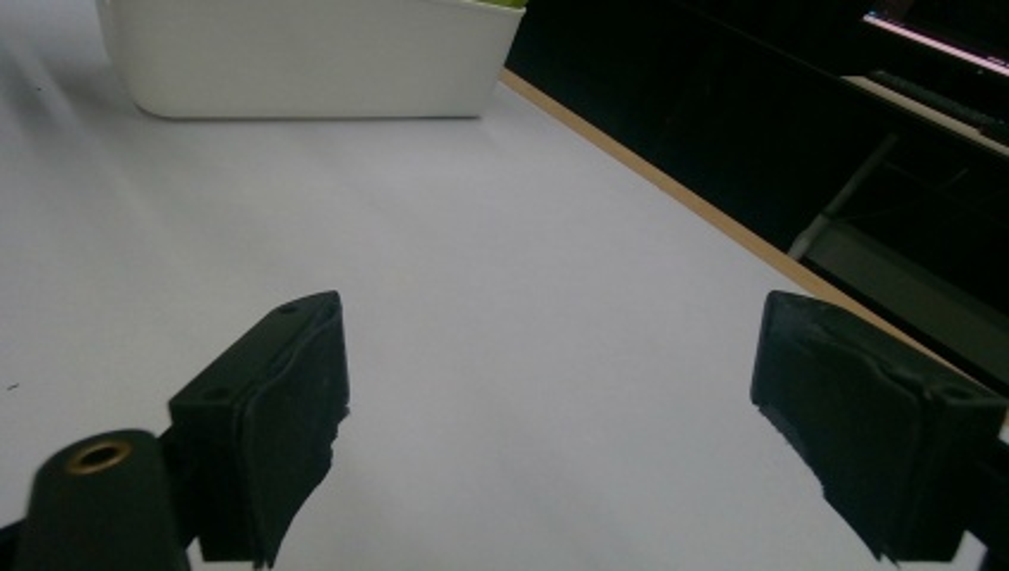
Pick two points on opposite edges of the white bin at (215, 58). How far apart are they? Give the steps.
Real size ≈ 25.9 cm
Edge pixels: (113, 59), (503, 59)
Size in pixels = 503 - 113 = 390 px
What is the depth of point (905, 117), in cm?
93.4
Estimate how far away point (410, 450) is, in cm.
19.3
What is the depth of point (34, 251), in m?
0.206
